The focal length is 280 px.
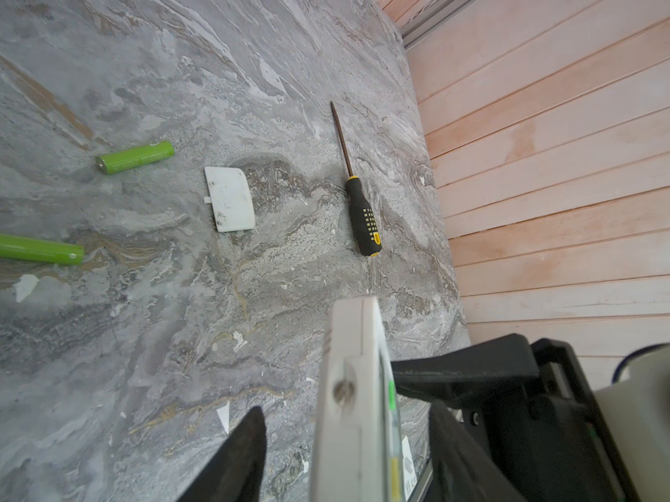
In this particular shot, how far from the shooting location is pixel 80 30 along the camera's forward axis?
18.2cm

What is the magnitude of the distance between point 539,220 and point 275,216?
56.1cm

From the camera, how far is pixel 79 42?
180 millimetres

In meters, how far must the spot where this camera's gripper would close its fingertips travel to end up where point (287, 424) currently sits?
0.172

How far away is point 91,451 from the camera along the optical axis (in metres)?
0.149

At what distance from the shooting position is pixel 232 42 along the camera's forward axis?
26.7cm

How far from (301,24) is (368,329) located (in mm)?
395

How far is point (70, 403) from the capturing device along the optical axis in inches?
5.79

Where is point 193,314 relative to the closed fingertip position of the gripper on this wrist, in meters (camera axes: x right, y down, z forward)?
(-0.101, -0.012, 0.105)

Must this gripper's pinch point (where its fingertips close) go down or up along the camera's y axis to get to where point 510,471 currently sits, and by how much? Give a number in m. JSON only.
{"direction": "down", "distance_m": 0.048}

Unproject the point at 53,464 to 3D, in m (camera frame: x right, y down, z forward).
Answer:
(-0.136, 0.097, 0.139)

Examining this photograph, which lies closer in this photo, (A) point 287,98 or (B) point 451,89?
(A) point 287,98

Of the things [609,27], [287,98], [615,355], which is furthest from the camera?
[615,355]

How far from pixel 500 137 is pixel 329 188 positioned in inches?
18.05

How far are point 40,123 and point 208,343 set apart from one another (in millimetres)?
150

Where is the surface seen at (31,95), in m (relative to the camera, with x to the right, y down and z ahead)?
(-0.162, -0.078, 0.160)

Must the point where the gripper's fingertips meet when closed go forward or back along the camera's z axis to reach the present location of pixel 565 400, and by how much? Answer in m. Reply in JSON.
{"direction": "forward", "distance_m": 0.027}

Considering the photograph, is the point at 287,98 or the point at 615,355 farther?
the point at 615,355

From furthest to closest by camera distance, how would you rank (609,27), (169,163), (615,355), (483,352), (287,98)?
(615,355)
(609,27)
(287,98)
(169,163)
(483,352)

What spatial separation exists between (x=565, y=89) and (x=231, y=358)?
2.241ft

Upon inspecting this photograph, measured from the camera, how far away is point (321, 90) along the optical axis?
35.7cm

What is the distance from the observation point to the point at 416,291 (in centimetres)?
45.5

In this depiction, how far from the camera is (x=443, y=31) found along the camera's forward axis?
614 mm

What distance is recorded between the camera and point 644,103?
1.481ft

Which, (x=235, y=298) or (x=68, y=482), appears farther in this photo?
(x=235, y=298)

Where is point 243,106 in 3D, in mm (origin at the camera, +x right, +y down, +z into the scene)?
(-83, -122, 263)

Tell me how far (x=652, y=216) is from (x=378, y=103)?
1.653 ft
